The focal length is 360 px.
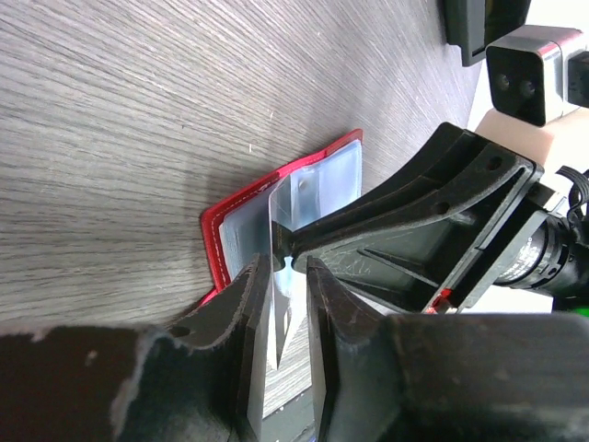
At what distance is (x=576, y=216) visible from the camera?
21.8cm

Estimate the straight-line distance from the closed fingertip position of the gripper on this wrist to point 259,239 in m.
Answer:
0.049

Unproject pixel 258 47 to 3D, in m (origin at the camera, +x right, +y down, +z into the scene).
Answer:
(-0.017, -0.082, 0.168)

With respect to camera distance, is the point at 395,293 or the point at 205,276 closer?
the point at 205,276

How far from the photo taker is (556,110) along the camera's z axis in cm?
18.1

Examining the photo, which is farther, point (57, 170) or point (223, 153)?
point (223, 153)

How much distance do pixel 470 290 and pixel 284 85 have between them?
5.89 inches

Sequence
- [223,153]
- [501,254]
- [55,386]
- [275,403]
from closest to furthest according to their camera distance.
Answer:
[55,386], [223,153], [501,254], [275,403]

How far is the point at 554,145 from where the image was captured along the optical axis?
0.184 m

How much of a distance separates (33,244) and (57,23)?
63mm

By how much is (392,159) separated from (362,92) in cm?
11.1

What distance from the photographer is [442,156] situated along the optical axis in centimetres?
19.9

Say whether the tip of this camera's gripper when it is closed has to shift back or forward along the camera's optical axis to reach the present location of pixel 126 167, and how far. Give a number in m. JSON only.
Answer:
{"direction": "back", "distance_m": 0.024}

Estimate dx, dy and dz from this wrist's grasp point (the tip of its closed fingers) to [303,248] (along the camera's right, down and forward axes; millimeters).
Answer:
(7, -5, 41)

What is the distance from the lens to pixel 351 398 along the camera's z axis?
0.057 meters

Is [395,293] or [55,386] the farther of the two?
[395,293]

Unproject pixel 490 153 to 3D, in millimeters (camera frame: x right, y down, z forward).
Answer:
(97, -34, 178)

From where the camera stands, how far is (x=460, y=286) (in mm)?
202

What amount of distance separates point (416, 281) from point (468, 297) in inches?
1.15

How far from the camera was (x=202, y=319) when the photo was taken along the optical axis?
82 millimetres

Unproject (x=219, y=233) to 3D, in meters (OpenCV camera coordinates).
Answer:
(-0.036, 0.005, 0.170)

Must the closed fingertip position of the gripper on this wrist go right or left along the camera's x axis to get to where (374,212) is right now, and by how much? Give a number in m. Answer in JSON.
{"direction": "right", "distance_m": 0.047}

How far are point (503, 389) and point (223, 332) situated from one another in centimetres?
5.3

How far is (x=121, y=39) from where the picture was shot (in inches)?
4.52

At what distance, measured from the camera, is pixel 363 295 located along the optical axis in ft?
0.659

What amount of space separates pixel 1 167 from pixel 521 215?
8.31 inches

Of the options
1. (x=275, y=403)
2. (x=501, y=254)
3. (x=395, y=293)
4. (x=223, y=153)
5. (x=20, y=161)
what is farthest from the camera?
(x=275, y=403)
